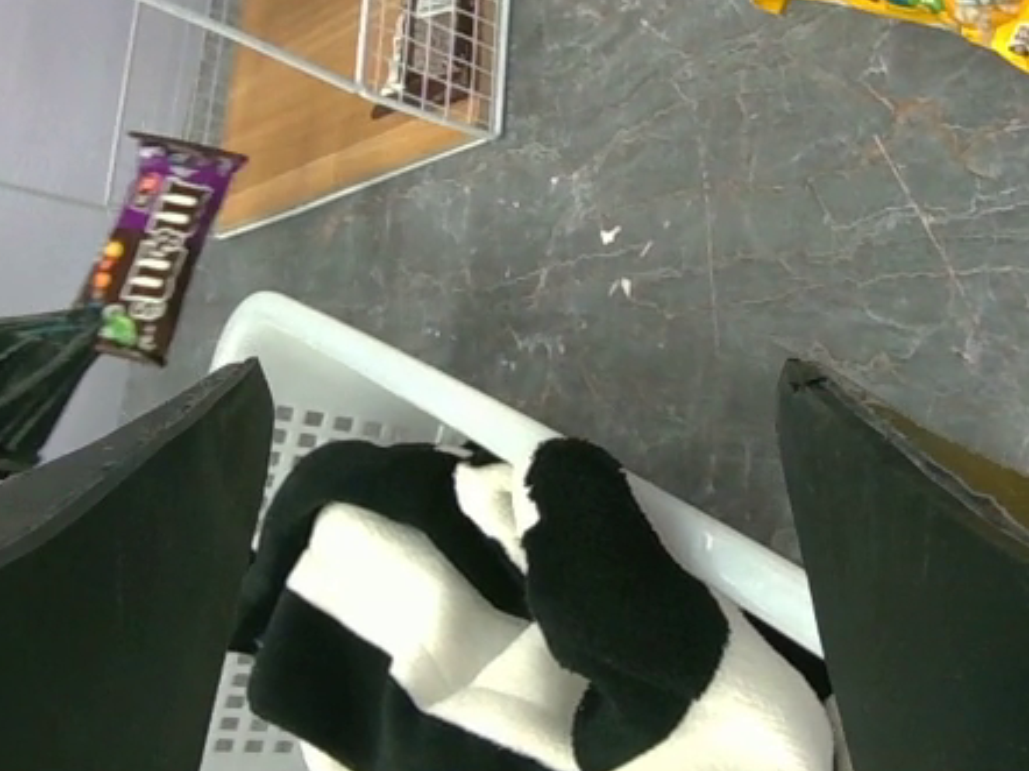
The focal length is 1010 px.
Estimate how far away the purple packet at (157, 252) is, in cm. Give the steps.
Physical size ≈ 10.9 cm
Opposite edges: (126, 356), (190, 144)
Size in pixels = √((190 - 126)² + (356 - 144)²) = 221 px
Depth = focal length · physical size / size in pixels = 1010 · 10.9 / 221 = 49.8 cm
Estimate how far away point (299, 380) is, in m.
0.435
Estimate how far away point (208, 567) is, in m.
0.118
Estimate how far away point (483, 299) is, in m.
0.472
